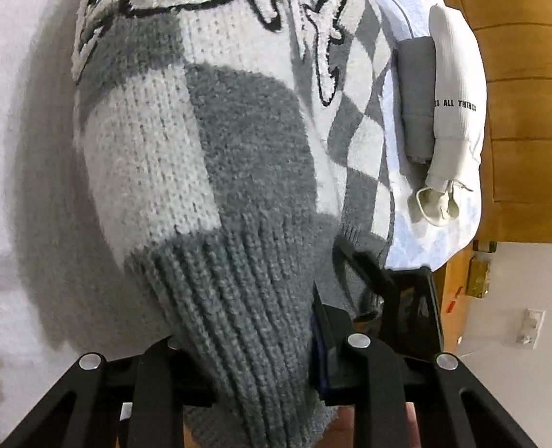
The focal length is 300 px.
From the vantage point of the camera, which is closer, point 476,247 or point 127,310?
point 127,310

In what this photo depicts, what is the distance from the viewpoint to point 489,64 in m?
0.638

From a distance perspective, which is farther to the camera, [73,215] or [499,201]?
[499,201]

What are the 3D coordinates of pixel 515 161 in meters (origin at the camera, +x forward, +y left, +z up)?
(0.661, -0.741, 0.185)

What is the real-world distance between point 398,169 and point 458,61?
23.0 cm

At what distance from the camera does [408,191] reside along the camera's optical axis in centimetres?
43.4

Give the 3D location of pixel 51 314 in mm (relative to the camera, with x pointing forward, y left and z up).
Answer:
(140, 143, -60)

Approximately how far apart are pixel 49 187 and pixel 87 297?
0.075 m

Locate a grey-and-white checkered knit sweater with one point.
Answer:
[220,132]

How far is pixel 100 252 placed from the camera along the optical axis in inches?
6.37

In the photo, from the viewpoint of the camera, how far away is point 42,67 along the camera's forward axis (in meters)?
0.123

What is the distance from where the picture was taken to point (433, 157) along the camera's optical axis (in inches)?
17.74

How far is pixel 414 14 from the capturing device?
0.496 m

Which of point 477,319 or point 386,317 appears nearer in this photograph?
point 386,317

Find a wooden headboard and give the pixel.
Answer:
[533,92]

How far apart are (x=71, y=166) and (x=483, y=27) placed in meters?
1.101

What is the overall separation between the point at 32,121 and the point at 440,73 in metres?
0.543

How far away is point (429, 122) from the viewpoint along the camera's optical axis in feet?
1.422

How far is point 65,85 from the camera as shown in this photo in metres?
0.137
